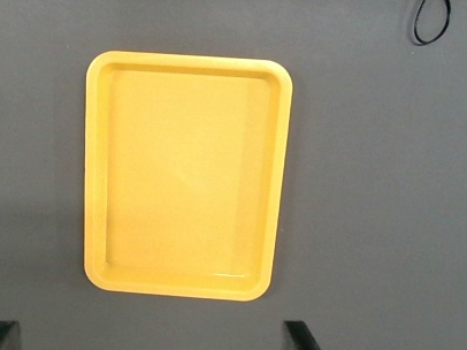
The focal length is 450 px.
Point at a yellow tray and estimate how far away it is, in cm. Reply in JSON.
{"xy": [188, 173], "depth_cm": 62.7}
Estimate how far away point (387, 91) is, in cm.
58.8
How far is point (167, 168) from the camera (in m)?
0.628
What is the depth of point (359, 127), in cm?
60.0
